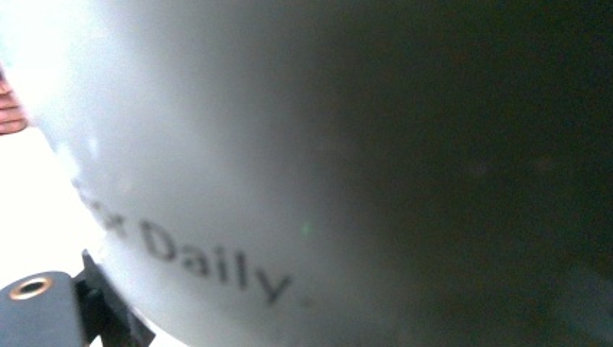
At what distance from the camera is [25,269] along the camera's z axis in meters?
0.205

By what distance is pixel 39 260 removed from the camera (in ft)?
0.694

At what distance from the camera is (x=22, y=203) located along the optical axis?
25.7cm

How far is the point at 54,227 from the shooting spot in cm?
23.6

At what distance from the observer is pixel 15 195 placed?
26.4cm

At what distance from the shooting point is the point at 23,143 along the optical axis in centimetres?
33.1
